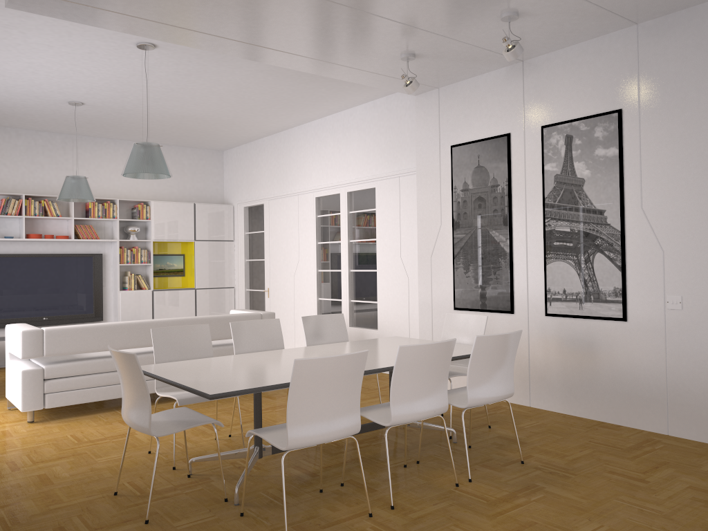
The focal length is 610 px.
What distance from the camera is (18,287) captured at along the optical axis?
9013 mm

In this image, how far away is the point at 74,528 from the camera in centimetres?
329

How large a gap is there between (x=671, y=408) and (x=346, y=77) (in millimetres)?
4266

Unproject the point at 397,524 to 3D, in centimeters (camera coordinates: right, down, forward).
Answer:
(23, 145, 328)

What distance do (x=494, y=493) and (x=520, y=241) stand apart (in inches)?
112

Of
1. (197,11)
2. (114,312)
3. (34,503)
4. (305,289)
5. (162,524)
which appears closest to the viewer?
(162,524)

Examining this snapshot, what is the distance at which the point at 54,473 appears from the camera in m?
4.16

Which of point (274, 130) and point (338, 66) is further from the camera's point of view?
point (274, 130)

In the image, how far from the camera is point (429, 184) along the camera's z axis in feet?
22.7

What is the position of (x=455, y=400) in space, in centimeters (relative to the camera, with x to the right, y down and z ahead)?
(68, 100, 412)

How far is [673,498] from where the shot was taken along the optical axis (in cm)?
357

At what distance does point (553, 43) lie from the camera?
5441 mm

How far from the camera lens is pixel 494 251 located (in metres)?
6.18

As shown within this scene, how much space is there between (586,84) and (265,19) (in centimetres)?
283

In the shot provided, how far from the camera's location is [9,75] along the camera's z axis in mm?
6674

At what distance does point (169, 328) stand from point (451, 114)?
12.3 feet

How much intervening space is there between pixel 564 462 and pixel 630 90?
3.04 meters

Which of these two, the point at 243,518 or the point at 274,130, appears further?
the point at 274,130

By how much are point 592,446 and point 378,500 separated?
6.28 ft

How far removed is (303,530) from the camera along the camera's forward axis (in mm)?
3216

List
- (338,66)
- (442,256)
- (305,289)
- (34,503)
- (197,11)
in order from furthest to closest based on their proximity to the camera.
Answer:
(305,289) → (442,256) → (338,66) → (197,11) → (34,503)

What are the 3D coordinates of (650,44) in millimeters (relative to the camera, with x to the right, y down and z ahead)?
(2397, -1680, 4949)
